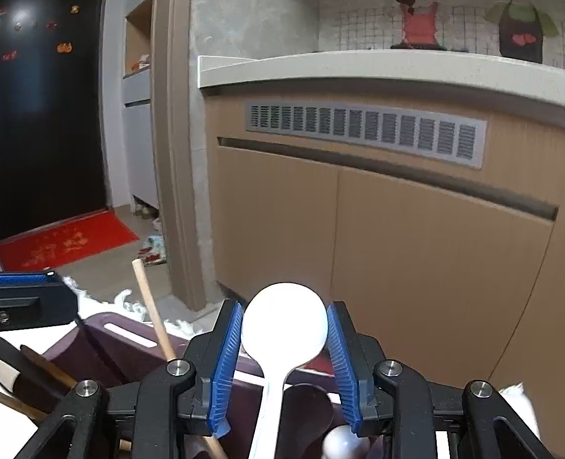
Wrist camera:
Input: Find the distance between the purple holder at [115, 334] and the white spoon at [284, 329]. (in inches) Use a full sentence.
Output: From the purple holder at [115, 334] to the white spoon at [284, 329] it is 4.6 inches.
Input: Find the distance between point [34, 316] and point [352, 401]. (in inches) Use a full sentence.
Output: From point [34, 316] to point [352, 401] it is 4.5 inches.
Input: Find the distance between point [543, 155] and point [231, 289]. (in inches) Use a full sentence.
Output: From point [543, 155] to point [231, 289] it is 43.1 inches.
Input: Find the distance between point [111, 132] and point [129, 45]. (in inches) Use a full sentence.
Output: From point [111, 132] to point [129, 45] it is 25.0 inches.
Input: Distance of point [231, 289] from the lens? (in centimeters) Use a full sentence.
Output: Point [231, 289] has a depth from the camera of 119.1 centimeters.
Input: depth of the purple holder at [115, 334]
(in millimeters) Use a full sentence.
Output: The purple holder at [115, 334] sits 160 millimeters from the camera.
